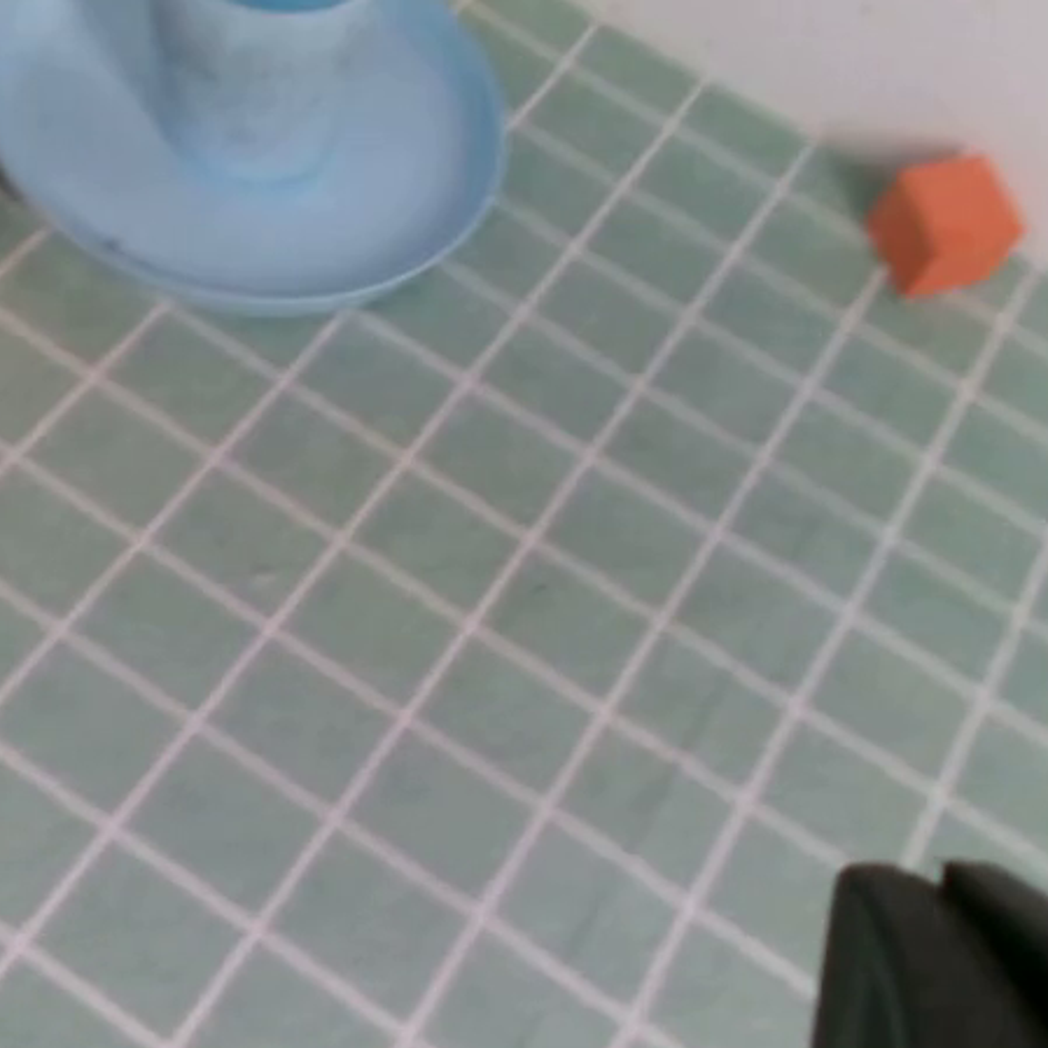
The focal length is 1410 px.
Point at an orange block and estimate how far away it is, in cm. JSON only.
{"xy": [946, 222], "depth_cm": 51.6}
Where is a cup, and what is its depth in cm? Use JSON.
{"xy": [250, 68], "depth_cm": 46.0}
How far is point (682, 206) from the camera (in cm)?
54.1
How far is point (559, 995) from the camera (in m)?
0.387
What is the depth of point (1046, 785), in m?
0.447
